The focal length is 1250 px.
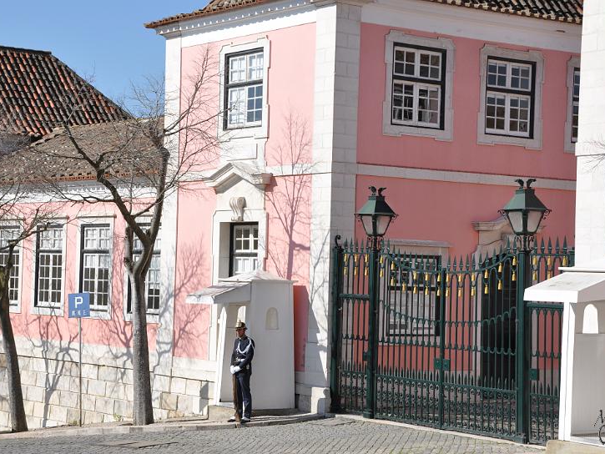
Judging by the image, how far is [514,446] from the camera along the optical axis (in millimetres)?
15250

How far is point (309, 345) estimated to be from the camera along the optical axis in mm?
19424

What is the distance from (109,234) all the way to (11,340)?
289 centimetres

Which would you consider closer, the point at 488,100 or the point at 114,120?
the point at 488,100

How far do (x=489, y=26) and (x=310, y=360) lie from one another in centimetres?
638

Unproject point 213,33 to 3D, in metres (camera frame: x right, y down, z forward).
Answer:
(-1.54, -3.33, 21.57)

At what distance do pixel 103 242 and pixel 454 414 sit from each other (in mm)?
10349

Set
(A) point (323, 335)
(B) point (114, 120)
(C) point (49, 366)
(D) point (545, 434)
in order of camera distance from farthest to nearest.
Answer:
(B) point (114, 120)
(C) point (49, 366)
(A) point (323, 335)
(D) point (545, 434)

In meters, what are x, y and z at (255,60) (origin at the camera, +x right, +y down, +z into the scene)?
(-0.78, -2.77, 20.85)

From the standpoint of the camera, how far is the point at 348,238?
19.5 meters

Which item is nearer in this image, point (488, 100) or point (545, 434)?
point (545, 434)

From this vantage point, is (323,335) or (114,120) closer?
(323,335)

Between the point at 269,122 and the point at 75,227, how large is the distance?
22.7ft

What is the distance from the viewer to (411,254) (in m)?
20.2

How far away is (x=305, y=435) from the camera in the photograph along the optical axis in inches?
663

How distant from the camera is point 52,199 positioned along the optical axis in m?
25.9

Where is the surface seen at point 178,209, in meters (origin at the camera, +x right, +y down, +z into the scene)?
(-2.23, -0.31, 22.45)

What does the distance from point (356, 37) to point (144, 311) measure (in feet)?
18.4

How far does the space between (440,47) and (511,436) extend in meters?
7.30

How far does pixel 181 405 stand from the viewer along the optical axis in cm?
2153

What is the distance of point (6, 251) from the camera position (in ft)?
91.1

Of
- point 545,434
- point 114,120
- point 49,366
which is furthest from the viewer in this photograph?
point 114,120

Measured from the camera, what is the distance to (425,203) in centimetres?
2036
